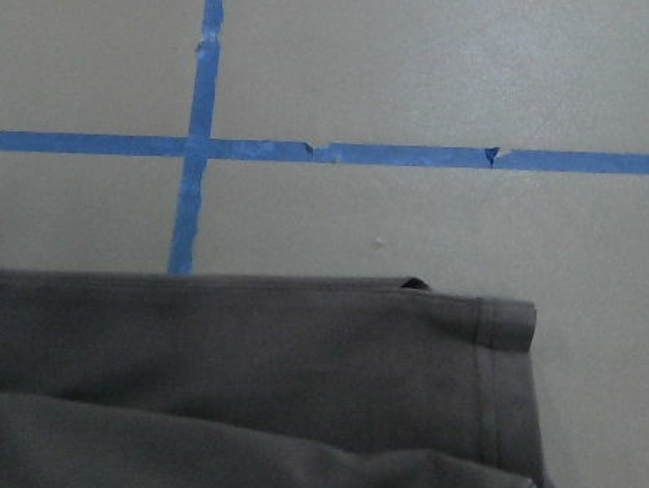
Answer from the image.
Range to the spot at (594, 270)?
27cm
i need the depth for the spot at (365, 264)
27cm
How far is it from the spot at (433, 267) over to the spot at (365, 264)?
3cm
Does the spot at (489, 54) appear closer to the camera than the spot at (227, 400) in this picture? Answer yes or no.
no
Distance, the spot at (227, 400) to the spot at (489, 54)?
20cm
